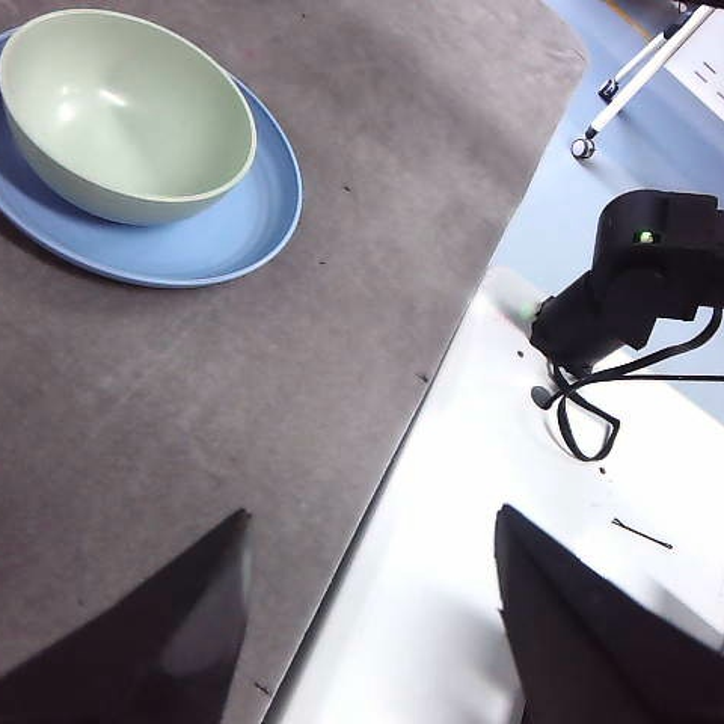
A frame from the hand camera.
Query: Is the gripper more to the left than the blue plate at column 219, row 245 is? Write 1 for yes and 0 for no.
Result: 0
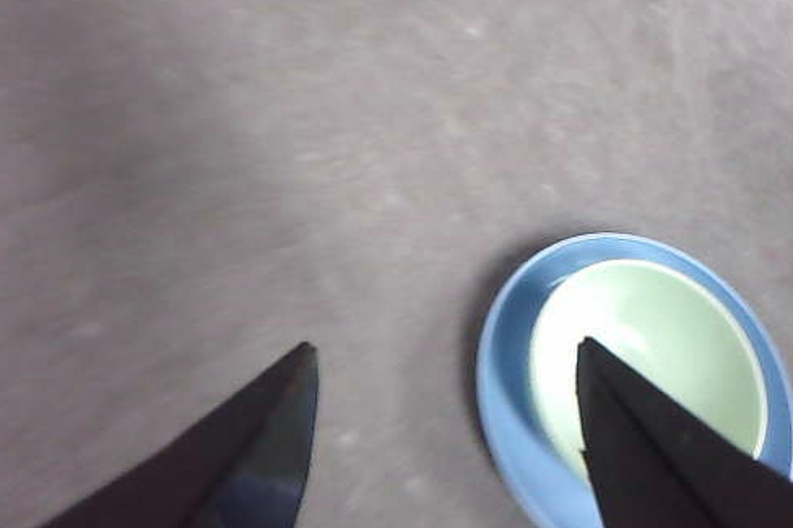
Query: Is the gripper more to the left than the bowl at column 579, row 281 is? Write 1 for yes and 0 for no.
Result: 1
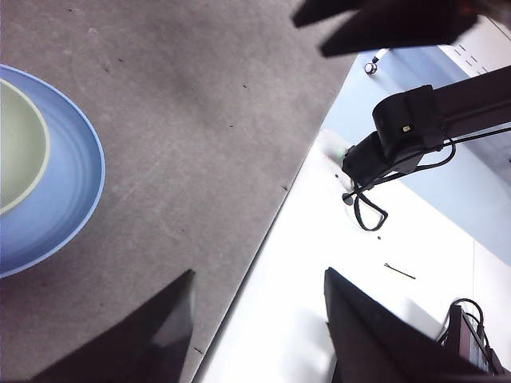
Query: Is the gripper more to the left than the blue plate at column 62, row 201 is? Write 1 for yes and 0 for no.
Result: 0
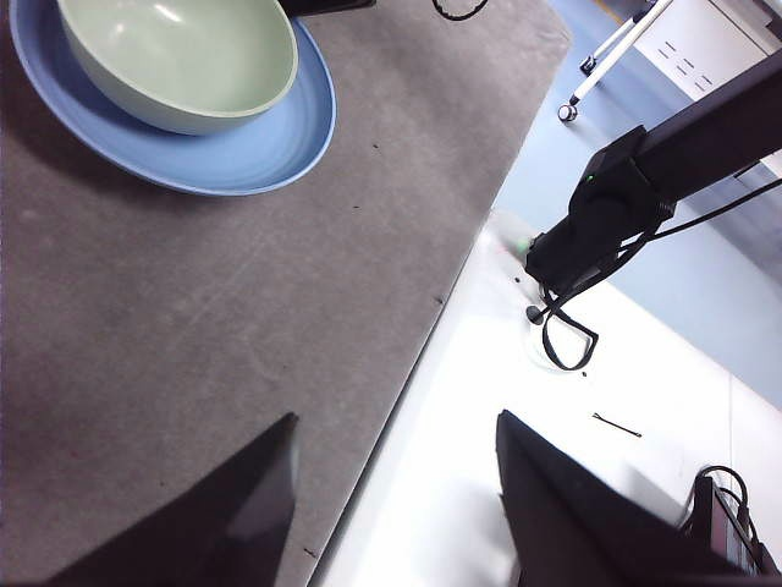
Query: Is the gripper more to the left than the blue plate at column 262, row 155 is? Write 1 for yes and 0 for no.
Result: 0
